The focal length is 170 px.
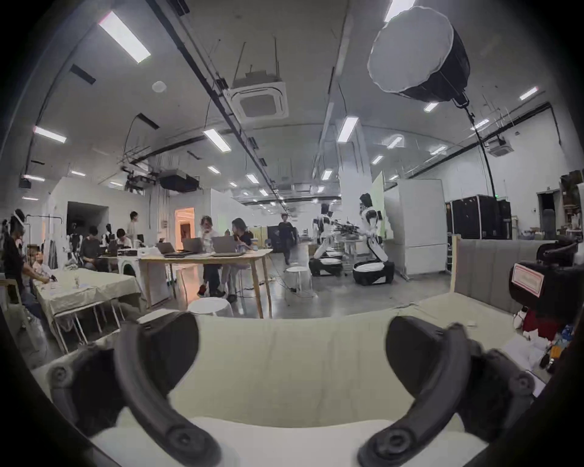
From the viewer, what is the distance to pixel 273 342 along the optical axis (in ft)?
2.069

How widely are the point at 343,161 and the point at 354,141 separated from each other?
95.5cm

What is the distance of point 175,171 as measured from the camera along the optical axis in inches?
197.51

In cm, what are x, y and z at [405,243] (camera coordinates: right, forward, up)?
(194.5, 258.1, -16.4)

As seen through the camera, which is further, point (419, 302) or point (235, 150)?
point (235, 150)

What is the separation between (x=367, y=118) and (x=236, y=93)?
16.502 feet

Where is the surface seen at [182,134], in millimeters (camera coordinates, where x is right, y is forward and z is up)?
(-4075, 4878, 3666)

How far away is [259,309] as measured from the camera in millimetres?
1661

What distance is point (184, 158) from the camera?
665.8cm

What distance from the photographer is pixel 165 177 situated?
196.36 inches

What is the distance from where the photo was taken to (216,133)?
3.404 m

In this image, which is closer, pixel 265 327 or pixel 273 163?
pixel 265 327

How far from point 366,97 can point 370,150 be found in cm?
301.8

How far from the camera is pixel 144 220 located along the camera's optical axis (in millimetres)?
5592

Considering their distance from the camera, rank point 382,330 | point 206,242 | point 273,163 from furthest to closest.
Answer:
point 273,163 > point 206,242 > point 382,330

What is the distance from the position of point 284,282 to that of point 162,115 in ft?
20.719

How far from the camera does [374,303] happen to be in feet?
6.322

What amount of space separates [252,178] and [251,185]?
1644 mm

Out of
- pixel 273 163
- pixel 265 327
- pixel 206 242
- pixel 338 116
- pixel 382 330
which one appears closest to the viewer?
pixel 382 330

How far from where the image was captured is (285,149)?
7360 mm

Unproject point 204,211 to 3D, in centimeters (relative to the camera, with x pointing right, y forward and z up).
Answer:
(-356.5, 643.5, 91.3)

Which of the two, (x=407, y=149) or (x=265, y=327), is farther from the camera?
(x=407, y=149)

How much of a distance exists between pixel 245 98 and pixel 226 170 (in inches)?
268.71
